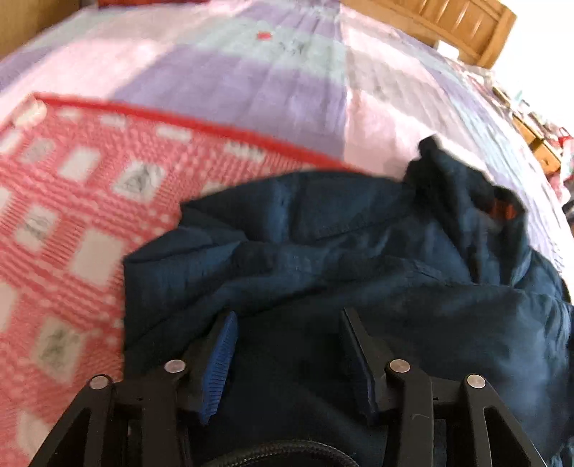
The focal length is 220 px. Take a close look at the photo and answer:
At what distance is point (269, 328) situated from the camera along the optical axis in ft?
0.367

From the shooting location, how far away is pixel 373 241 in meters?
0.144

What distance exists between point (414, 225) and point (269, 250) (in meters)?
0.109

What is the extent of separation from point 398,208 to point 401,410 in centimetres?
14.7

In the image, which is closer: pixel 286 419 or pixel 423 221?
pixel 286 419

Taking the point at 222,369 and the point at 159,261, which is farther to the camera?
the point at 159,261

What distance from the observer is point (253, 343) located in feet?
0.351

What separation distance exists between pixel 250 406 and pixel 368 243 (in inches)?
4.60

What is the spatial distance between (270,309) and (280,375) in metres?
0.035

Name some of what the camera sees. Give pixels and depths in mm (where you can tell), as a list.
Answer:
- large dark navy jacket [358, 259]: 134 mm
- red checked blanket [72, 223]

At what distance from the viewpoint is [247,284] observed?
114 mm

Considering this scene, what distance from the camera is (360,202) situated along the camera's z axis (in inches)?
6.18

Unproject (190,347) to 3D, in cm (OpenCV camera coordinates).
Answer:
(-3.7, 4.4, 8.2)

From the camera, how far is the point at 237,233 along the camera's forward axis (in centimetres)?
13.5

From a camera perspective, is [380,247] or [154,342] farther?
[380,247]

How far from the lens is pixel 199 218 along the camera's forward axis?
0.142 metres

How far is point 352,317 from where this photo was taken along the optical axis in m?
0.099

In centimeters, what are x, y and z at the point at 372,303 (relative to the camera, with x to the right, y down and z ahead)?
(5.0, 3.7, 12.2)
